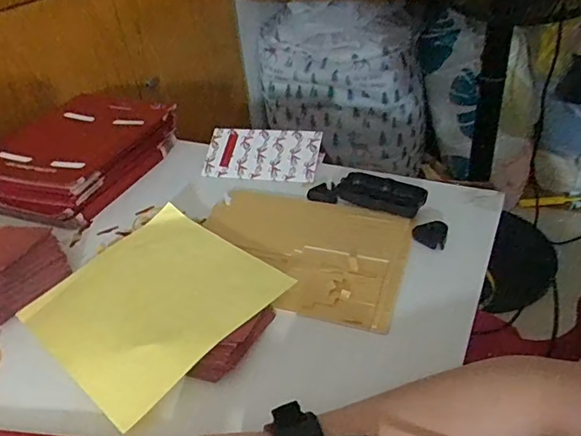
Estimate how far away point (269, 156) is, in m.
0.75
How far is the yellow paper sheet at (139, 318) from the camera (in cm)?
52.4
